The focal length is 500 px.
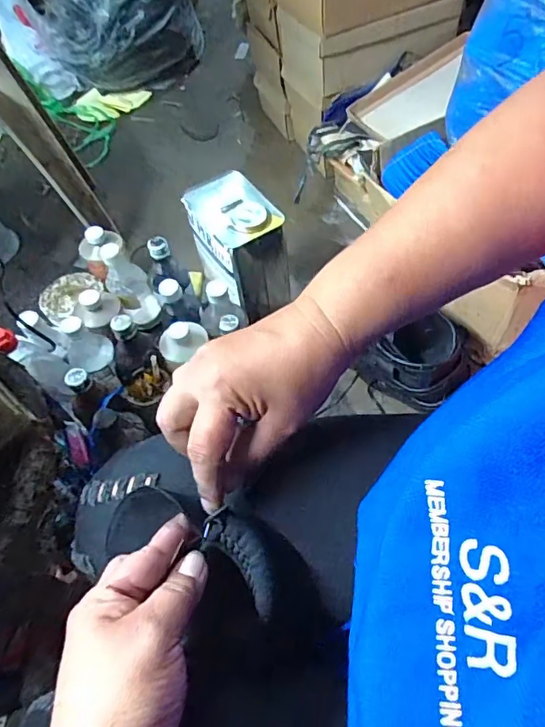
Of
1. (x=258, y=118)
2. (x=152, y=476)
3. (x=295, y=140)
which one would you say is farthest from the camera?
(x=258, y=118)

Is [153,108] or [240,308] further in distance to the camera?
[153,108]

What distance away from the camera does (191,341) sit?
0.778 metres

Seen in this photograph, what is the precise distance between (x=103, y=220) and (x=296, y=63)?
491 millimetres

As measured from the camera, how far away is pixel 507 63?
0.654m

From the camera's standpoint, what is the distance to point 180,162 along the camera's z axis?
1302mm

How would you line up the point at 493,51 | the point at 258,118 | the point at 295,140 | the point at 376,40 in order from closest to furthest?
the point at 493,51
the point at 376,40
the point at 295,140
the point at 258,118

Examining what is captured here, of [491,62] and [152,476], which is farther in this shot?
[491,62]

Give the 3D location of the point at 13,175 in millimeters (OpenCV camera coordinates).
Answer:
(-584, -429, 1218)

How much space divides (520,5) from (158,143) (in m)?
0.932

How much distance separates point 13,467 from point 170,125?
3.541 feet

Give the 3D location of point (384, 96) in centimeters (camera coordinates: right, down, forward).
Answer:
(21.7, -51.0, 94.7)

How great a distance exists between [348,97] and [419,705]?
1.003 metres

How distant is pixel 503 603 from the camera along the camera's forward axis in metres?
0.162

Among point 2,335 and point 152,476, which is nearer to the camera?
point 152,476

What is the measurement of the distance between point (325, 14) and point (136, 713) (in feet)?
3.285

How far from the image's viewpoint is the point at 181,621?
25.0cm

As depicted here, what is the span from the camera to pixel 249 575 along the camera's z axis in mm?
294

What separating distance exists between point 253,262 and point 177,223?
257 millimetres

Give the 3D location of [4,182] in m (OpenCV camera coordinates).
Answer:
(-0.604, -0.412, 1.218)

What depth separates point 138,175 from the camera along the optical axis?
1249mm

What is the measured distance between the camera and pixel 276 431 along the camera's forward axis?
291 mm

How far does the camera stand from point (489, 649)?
0.527ft
